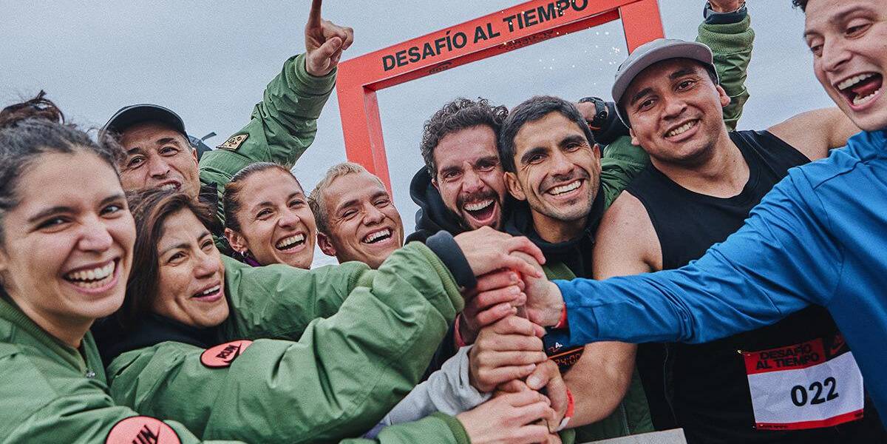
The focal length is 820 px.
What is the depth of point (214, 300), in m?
1.300
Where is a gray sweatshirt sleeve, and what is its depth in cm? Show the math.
Pixel: (437, 394)
Endpoints: (364, 435), (467, 377)
Size in the image = sqrt((467 - 364)^2 + (435 - 377)^2) = 118 px
True size: about 17.0 cm
Distance from the camera = focal length * true size / size in the image = 820 * 17.0 / 118 = 118.1 cm
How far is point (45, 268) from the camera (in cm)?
106.4
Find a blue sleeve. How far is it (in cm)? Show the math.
Pixel: (718, 281)
Endpoints: (556, 337), (833, 241)
Size in the image = sqrt((833 - 556)^2 + (337 - 241)^2) = 293 px
True size: about 46.8 cm
Distance from the camera = focal length * true size / size in the image = 820 * 46.8 / 293 = 131.0 cm
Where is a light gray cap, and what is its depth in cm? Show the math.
Pixel: (656, 57)
Endpoints: (613, 83), (701, 44)
Size in the image = sqrt((701 - 613)^2 + (83 - 44)^2) = 96 px
True size: about 19.0 cm
Distance from the camera = focal length * true size / size in the image = 820 * 19.0 / 96 = 162.3 cm
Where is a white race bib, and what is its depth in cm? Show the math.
Pixel: (804, 385)
Endpoints: (749, 388), (861, 382)
Size in the image = sqrt((861 - 749)^2 + (388 - 382)^2) = 112 px
True size: about 19.6 cm
Distance from the camera = focal length * true size / size in the image = 820 * 19.6 / 112 = 143.5 cm
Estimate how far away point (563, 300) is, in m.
1.297
